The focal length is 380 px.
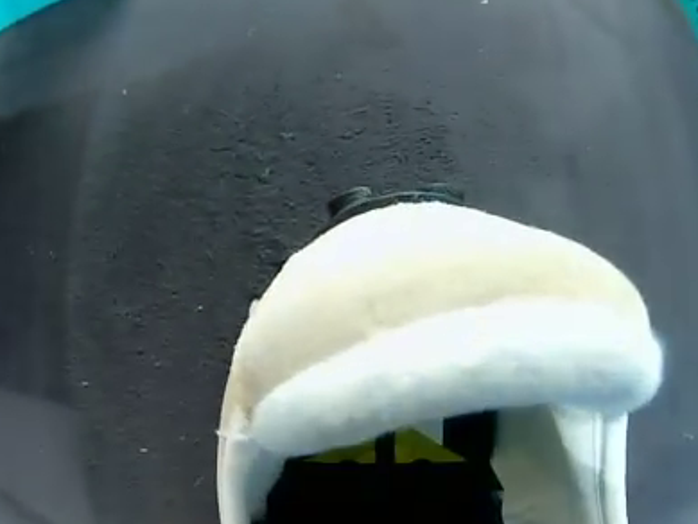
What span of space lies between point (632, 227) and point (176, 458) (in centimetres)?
23.4

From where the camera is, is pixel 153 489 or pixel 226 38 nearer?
pixel 153 489

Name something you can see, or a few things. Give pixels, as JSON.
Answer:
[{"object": "sneaker", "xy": [435, 327]}]

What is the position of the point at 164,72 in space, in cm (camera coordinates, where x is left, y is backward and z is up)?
(8.9, -14.8, 9.0)

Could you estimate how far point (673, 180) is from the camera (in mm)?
151

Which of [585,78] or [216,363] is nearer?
[216,363]

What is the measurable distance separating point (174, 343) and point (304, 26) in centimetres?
15.0

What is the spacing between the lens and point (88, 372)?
132mm

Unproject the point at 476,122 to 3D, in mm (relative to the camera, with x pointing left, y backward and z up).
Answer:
(-54, -149, 61)

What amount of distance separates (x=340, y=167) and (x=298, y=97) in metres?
0.037

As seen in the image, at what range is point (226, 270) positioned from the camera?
5.47 inches

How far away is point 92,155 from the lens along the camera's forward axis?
0.468ft

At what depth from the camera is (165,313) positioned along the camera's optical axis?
0.136 meters

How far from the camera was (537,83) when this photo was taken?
0.502ft

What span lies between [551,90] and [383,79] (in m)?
0.084

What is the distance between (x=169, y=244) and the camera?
139mm

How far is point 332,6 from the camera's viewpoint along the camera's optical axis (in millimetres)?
154
